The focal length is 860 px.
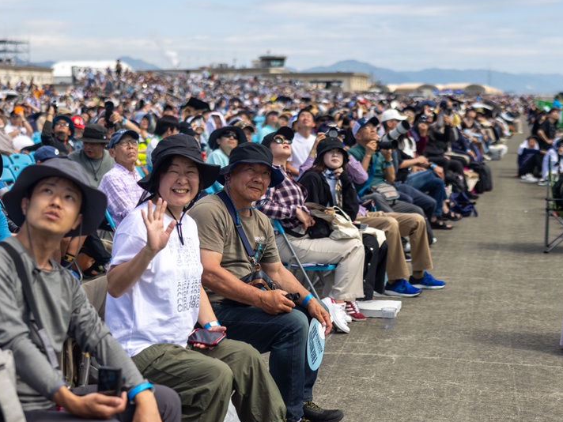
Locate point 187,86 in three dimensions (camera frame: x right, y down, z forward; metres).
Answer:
(-7.66, -10.10, 70.13)

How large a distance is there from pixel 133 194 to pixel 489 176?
13.0 meters

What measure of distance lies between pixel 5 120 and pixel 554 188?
33.0 ft

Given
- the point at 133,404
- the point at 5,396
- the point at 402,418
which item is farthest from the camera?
the point at 402,418

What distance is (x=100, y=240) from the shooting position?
6706mm

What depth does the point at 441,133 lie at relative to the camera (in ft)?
49.8

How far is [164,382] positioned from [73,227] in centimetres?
95

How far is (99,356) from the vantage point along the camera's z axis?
3.42m

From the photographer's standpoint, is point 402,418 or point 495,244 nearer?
point 402,418

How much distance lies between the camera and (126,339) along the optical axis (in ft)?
13.2

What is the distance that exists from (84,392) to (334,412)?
2093 millimetres

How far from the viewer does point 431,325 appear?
7.53 metres

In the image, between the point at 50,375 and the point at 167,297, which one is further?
the point at 167,297

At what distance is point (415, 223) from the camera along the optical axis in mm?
9096

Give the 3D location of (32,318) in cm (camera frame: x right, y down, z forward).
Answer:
(-91, 40, 318)

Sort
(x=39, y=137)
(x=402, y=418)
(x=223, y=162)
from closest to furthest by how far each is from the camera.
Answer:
(x=402, y=418) < (x=223, y=162) < (x=39, y=137)

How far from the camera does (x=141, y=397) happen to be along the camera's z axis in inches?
132

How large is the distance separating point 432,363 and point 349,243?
1434mm

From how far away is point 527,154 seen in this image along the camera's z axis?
851 inches

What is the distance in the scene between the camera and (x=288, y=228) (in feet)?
24.4

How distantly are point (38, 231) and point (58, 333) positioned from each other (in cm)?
39

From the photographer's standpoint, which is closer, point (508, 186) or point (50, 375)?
point (50, 375)

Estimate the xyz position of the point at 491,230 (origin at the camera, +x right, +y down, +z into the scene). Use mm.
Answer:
(3222, 297, 13226)
